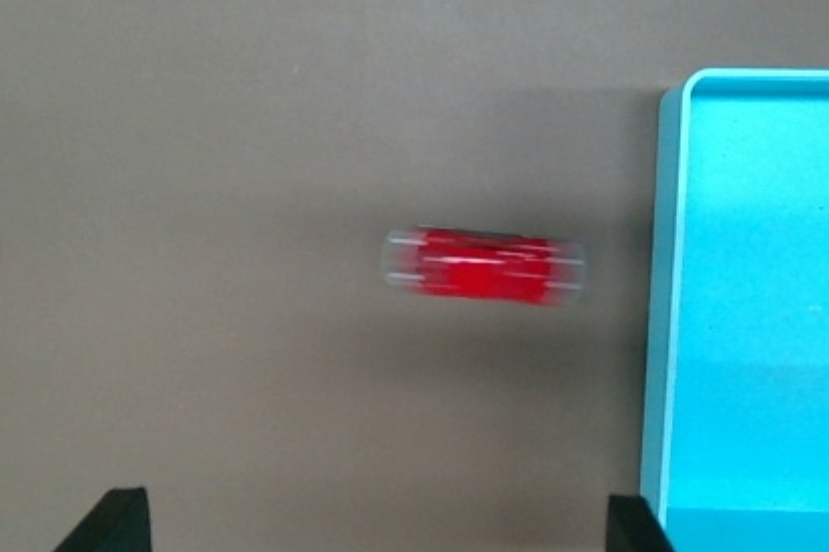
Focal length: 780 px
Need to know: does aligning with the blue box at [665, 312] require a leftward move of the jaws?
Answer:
no
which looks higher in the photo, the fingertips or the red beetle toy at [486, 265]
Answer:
In the photo, the red beetle toy at [486, 265] appears higher than the fingertips.
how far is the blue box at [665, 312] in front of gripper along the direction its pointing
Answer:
0.307 m from the fingertips.
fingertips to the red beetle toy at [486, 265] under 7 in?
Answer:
no
